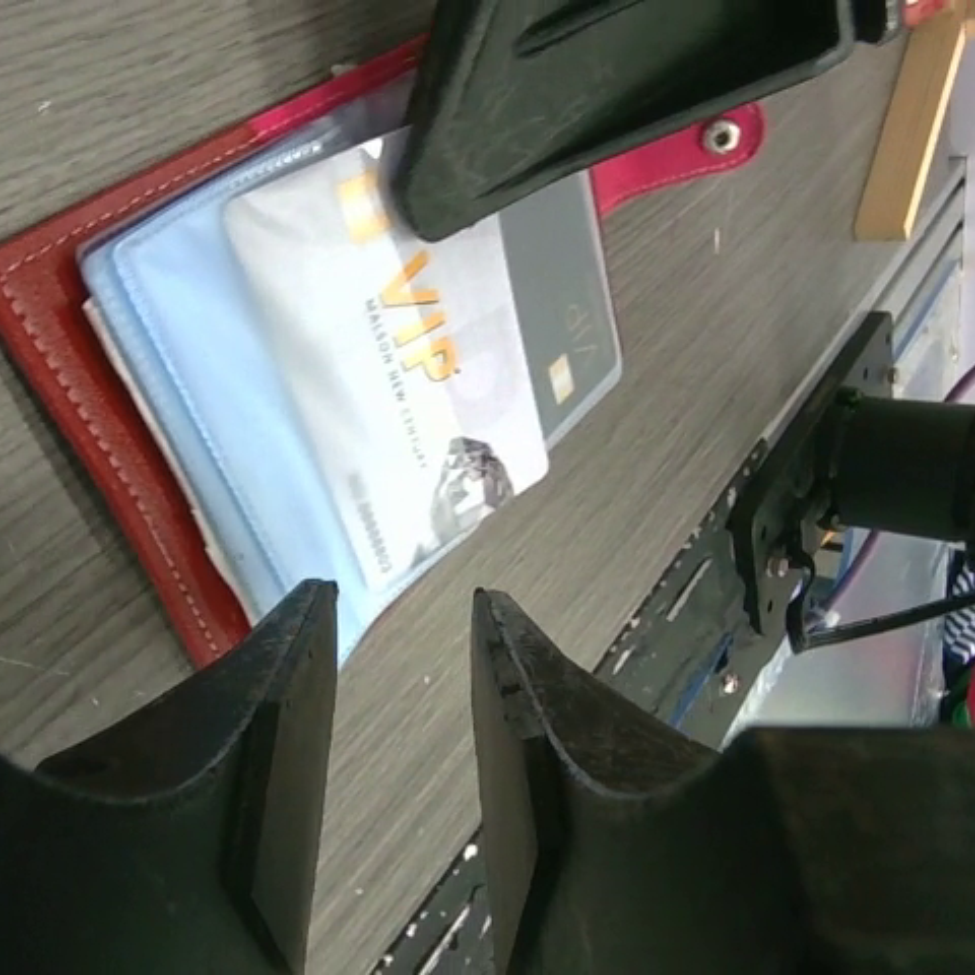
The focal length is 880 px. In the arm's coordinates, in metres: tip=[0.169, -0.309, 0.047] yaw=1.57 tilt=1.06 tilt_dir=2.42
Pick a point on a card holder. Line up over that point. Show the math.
Card holder: pixel (29, 285)
Spot straight below the gripper: (301, 575)
Offset right in the image ≈ -0.045 m
Offset up in the image ≈ 0.050 m
Image right, in the arm's axes = (cos(yaw), sin(yaw)) = (cos(1.57), sin(1.57)) = (0.001, 1.000)
Image up, in the arm's axes = (-sin(yaw), cos(yaw)) = (-1.000, 0.001)
Move = offset right × image right + offset up × image up = -0.045 × (0.001, 1.000) + 0.050 × (-1.000, 0.001) = (-0.050, -0.045) m
New position = tip + move = (0.169, -0.309) + (-0.050, -0.045) = (0.119, -0.354) m
Length of the move = √((-0.050)² + (-0.045)²) = 0.067 m
Already lined up (within 0.02 m)? 0.067 ≥ 0.02, so no
